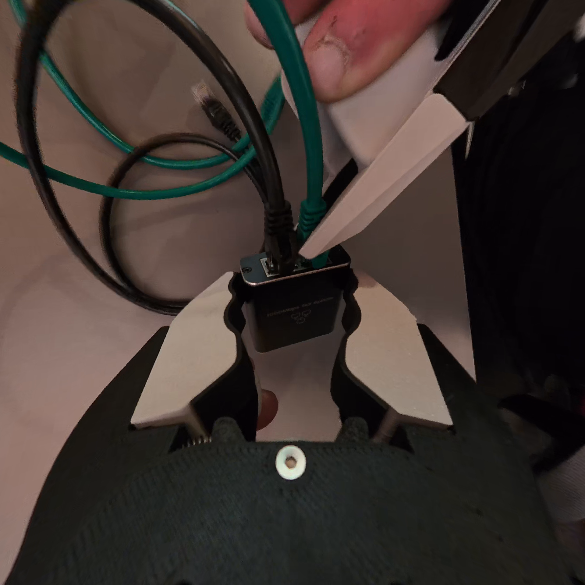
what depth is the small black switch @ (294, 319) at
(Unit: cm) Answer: 13.2 cm
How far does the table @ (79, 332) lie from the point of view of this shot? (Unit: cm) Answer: 17.3 cm
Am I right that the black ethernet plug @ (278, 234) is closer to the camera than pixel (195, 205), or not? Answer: Yes
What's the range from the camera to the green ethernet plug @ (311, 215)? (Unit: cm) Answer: 9.9 cm
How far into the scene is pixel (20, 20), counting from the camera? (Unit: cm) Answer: 14.8 cm
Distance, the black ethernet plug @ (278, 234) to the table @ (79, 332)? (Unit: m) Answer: 0.169 m
